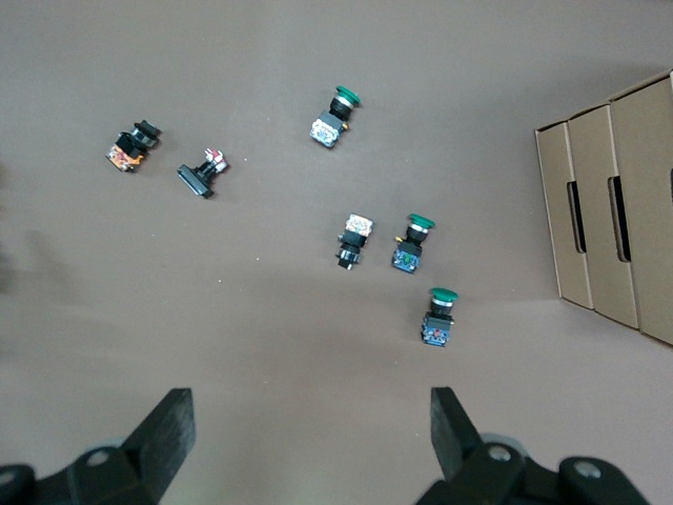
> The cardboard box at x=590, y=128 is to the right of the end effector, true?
yes
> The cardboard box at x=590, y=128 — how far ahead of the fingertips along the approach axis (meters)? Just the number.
0.283
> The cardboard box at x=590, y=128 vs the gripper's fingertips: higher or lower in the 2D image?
higher
